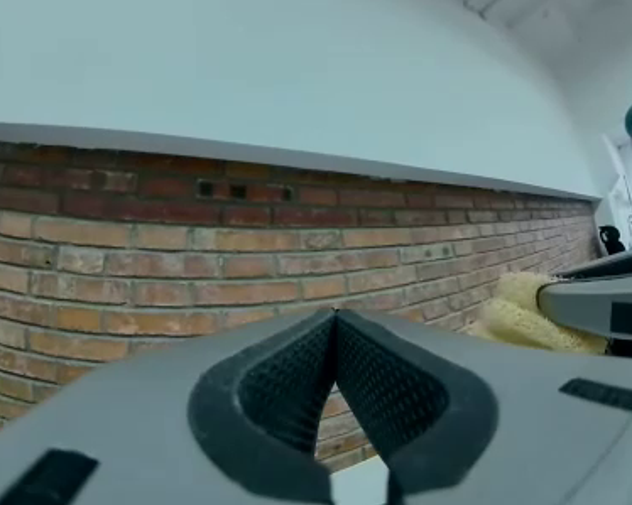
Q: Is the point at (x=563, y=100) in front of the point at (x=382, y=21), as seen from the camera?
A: no
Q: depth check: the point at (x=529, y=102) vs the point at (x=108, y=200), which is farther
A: the point at (x=529, y=102)
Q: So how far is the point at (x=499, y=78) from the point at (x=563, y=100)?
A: 1809 millimeters
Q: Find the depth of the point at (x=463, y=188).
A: 891 millimeters
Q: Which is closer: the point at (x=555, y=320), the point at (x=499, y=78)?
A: the point at (x=555, y=320)
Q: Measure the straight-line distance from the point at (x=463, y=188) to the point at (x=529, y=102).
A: 1034 millimeters
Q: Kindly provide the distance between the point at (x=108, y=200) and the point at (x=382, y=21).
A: 1013 millimeters
